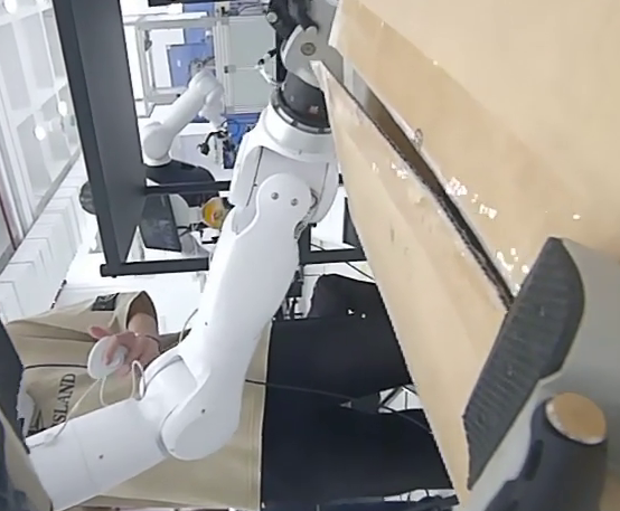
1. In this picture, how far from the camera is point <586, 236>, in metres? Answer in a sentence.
The camera is separated from point <586, 236> by 0.108 metres.
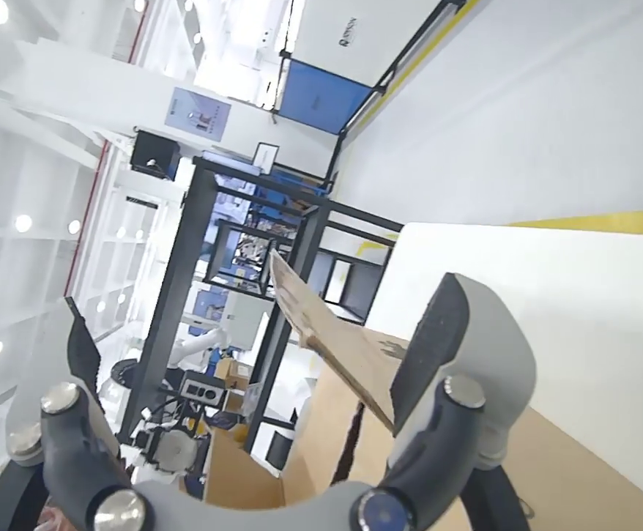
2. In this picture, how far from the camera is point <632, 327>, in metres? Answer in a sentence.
The camera is separated from point <632, 327> by 0.291 metres.
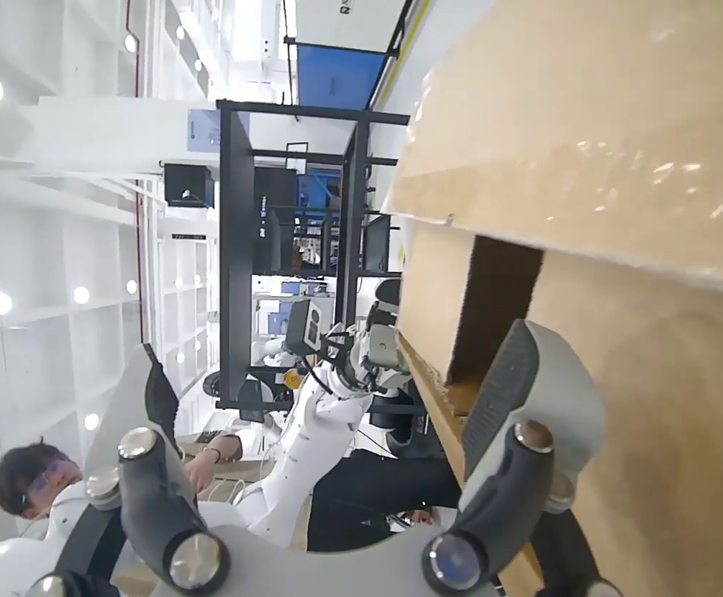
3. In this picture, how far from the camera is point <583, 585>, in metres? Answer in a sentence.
The camera is separated from point <583, 585> by 0.069 metres.
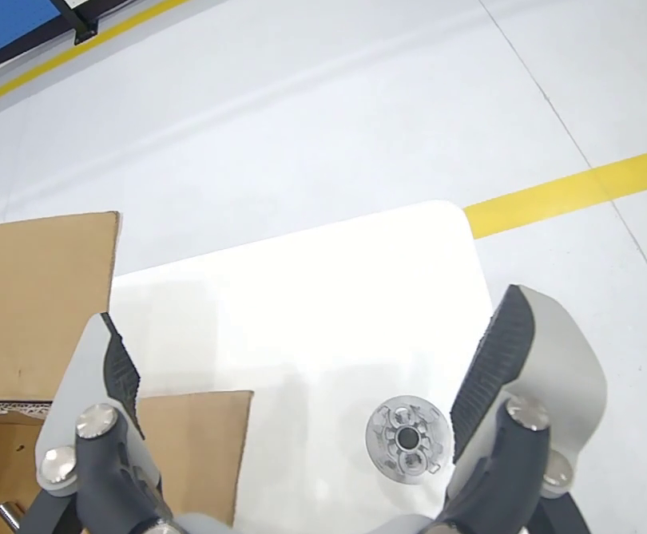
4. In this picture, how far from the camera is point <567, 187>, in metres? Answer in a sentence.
The camera is separated from point <567, 187> by 0.951 metres.
